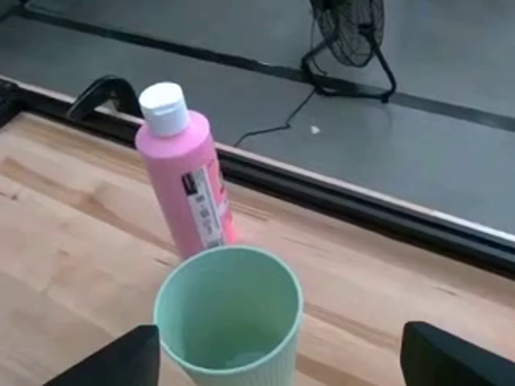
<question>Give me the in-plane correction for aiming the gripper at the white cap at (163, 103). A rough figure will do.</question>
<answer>2 inches to the left, 1 inch up</answer>
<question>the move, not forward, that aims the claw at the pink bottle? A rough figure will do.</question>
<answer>2 inches to the left, 0 inches up</answer>
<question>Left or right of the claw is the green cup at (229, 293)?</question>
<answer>left</answer>
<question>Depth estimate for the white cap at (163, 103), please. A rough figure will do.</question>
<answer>12 inches</answer>
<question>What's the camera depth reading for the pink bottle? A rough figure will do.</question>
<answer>13 inches</answer>
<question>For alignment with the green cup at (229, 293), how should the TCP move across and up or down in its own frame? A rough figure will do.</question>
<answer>1 inch to the left, 3 inches down</answer>
